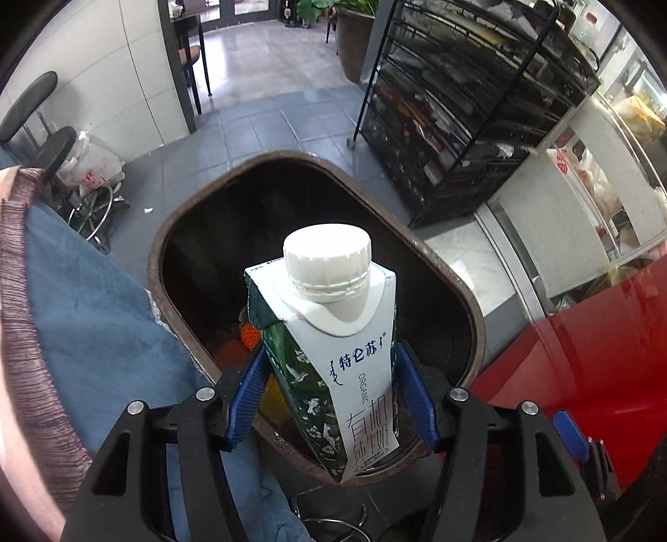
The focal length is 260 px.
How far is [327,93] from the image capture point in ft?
3.700

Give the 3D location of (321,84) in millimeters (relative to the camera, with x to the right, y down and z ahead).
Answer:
(-96, -1362, 1395)

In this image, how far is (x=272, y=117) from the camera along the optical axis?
993 mm

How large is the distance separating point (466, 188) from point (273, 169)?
2.153ft

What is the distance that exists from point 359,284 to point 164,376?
0.896 ft

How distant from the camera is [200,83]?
4.220 ft

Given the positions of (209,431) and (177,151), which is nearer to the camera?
(209,431)

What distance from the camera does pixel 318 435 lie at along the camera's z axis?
102 millimetres

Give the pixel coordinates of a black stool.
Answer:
(46,138)

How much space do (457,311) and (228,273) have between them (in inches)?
11.39

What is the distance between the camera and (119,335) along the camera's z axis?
203 mm

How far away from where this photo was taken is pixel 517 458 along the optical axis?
4.6 cm

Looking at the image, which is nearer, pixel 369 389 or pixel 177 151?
pixel 369 389

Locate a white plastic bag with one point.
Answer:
[92, 167]

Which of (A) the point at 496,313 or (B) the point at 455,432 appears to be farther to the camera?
(A) the point at 496,313

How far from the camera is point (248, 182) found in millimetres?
238

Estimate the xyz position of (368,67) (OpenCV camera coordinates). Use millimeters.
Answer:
(175, -1100, 979)

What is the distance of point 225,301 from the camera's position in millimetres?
366

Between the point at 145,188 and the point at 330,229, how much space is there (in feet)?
3.611

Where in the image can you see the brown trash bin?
(450, 267)
